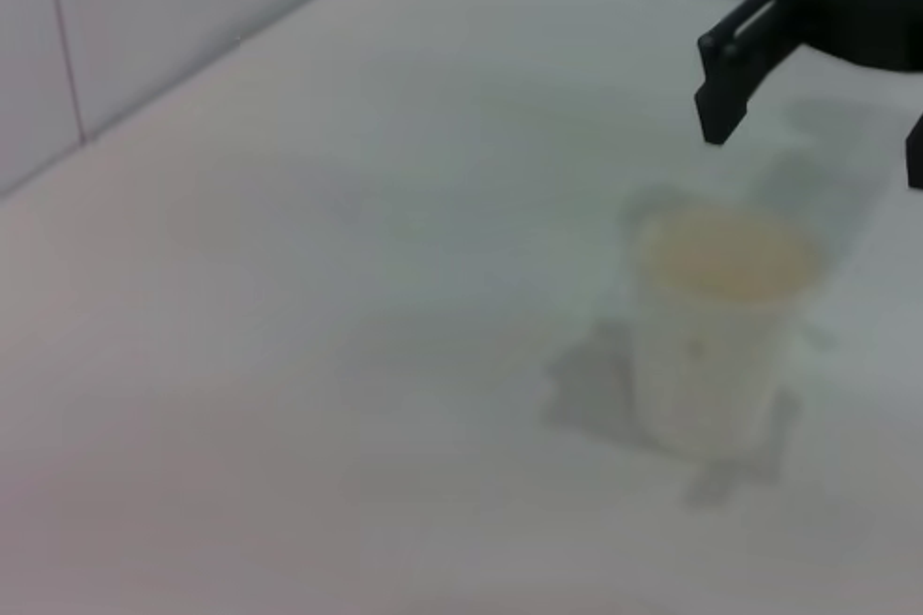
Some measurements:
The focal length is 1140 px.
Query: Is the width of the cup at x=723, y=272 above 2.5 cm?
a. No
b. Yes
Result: b.
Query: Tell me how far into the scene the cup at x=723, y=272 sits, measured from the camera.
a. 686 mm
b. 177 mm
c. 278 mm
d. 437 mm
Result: d.
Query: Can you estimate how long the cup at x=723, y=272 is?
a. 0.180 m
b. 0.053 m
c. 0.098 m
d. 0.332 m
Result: c.
